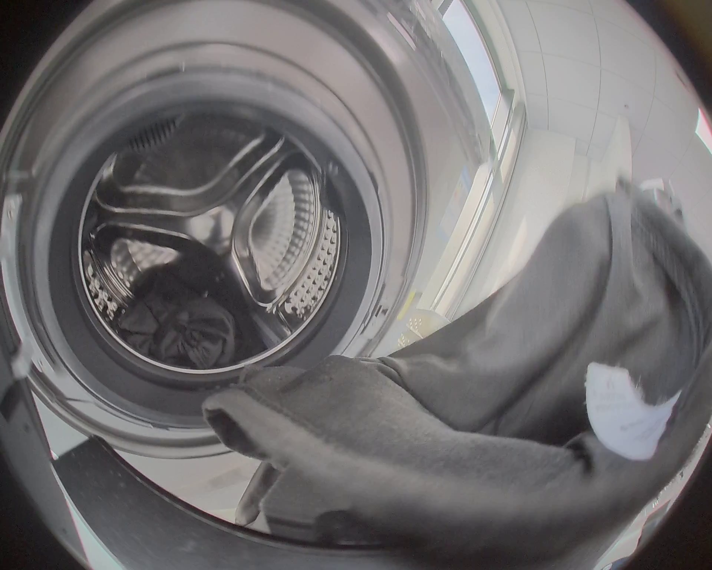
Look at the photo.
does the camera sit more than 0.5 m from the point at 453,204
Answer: Nope.
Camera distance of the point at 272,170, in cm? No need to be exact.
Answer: I'd estimate 34 cm.
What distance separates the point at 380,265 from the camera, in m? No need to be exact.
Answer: It's about 0.22 m away.
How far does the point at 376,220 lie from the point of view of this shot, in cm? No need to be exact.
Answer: Approximately 18 cm.
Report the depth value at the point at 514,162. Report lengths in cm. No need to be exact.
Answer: Approximately 161 cm.
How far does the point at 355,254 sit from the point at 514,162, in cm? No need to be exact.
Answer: ~271 cm
